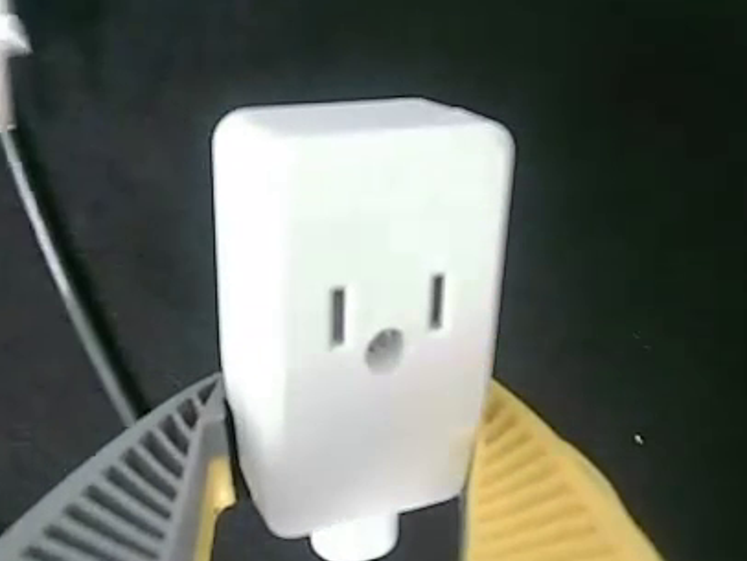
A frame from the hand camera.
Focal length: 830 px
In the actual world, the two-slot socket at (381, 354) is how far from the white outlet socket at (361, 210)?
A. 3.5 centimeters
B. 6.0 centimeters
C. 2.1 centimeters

C

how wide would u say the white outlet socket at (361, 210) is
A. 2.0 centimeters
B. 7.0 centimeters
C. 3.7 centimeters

C

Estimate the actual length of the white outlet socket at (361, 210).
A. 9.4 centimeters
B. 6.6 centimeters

B

